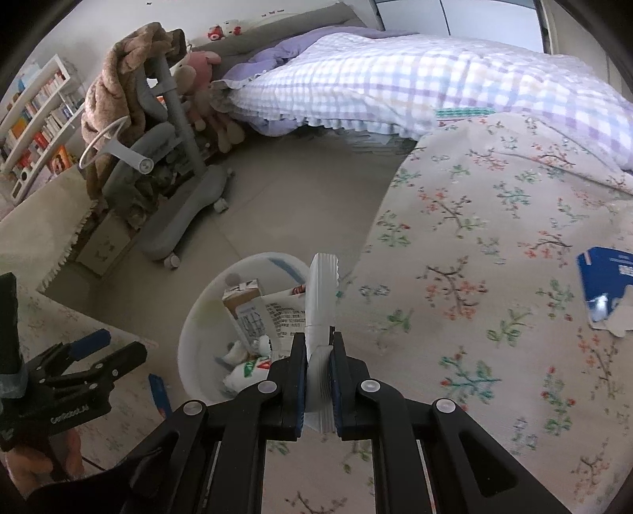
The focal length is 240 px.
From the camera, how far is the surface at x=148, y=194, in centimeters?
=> 119.7 cm or so.
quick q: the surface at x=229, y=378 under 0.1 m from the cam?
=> No
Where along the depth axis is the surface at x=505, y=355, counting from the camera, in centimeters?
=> Around 12.5 cm.
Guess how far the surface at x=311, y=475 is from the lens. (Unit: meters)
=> It's roughly 0.129 m from the lens.
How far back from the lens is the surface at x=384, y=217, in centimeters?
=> 23.4 cm from the camera.
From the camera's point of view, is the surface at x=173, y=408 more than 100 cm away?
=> No
